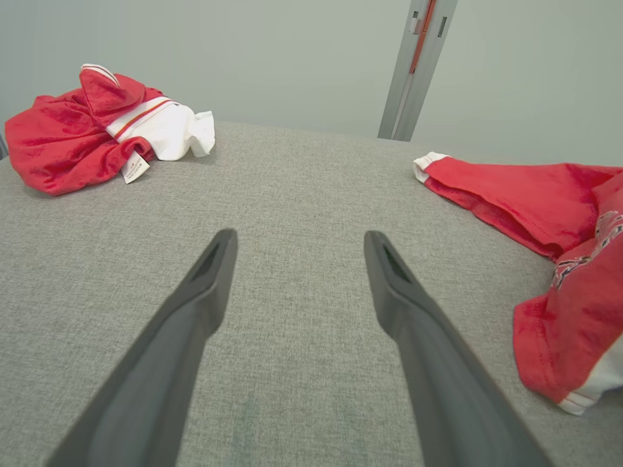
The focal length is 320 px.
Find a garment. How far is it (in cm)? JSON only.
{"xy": [90, 133], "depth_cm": 29.6}
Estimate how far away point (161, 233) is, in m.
0.24
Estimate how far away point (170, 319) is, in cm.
7.1
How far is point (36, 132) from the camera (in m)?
0.28
